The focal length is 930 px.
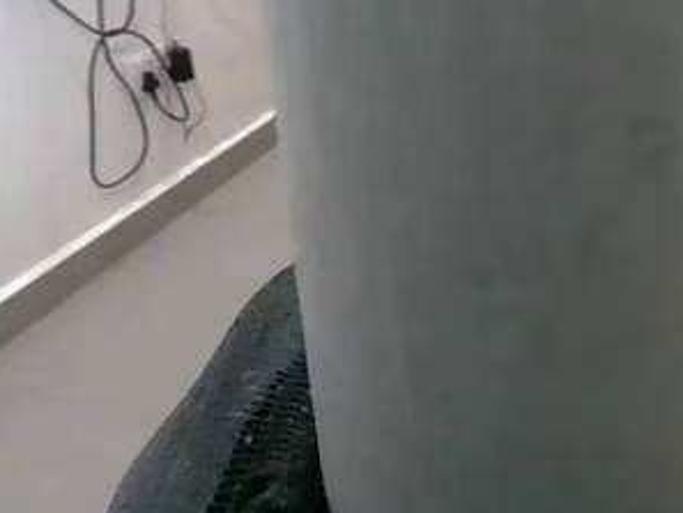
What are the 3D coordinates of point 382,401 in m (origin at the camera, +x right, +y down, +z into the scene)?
(0.003, 0.009, 0.056)

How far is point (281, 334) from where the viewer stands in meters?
0.07

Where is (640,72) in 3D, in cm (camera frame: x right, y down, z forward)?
(1.6, -1.0, 4.8)

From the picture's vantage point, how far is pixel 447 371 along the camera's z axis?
5.5 cm

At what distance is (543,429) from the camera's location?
54mm

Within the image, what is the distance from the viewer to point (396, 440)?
5.7 centimetres

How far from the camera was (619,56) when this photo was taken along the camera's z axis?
1.87 inches

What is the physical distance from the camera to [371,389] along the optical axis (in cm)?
5.7

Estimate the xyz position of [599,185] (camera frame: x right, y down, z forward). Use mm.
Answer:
(15, -4, 51)

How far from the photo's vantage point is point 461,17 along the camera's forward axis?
0.05 metres

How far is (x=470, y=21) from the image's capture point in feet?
0.16

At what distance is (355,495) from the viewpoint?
6.1 centimetres
